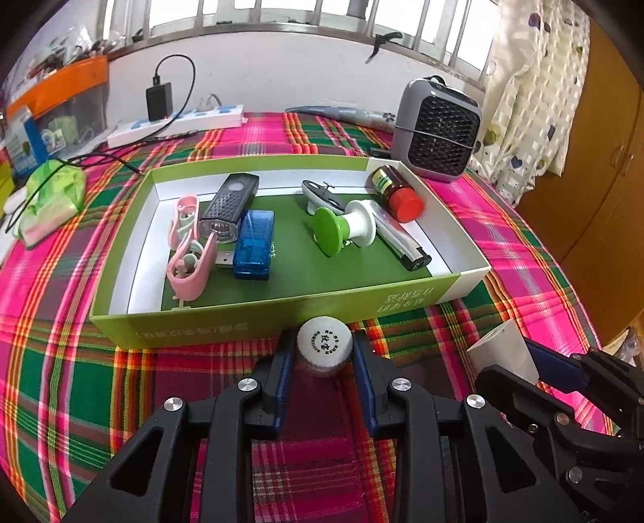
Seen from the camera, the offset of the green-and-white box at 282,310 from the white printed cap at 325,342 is 2 cm to the left, 2 cm up and 0 cm back.
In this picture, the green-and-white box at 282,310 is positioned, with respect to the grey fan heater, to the left.
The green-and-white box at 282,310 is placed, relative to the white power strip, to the right in this shot.
